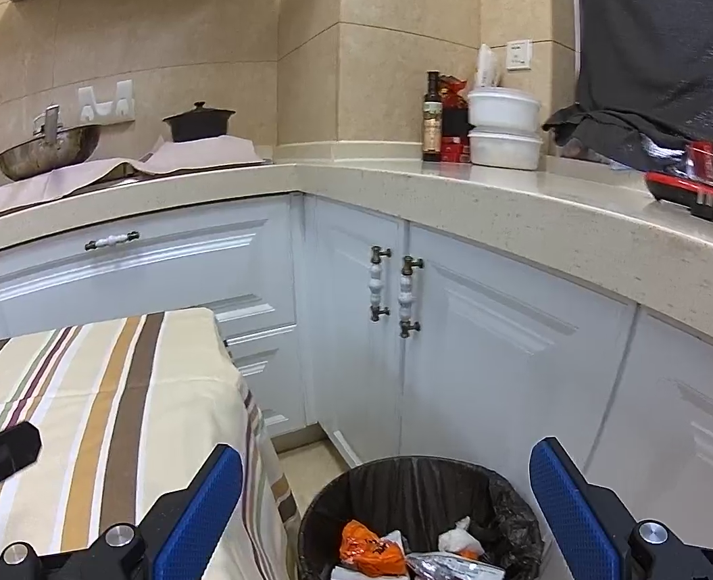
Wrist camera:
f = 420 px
If you stretched a string from the spot at 113,226 straight to the spot at 650,320, how long would it be? Answer in cm. Number only.

86.2

What's the camera depth reading for the spot at 644,194? Answer in cm. Number only.

61.3

From where this photo was taken, how far away is the spot at 348,190? Answer in cm. Number only.

65.5

Looking at this photo, would you say the spot at 681,259 is nearer to the camera than the spot at 552,256? (yes/no)

Yes.

The spot at 548,56: less than 200cm from camera? (yes/no)

Yes.

Now determine: the spot at 113,226 or the spot at 650,320, which is farther from the camera?

spot at 113,226

I need the actual distance from the spot at 644,194 to the spot at 548,56, not the on-screen one. Answer in cm. Number only.

48.8

Say how far the spot at 348,190 is from the spot at 681,259. Answer in cm. Number only.

51.3

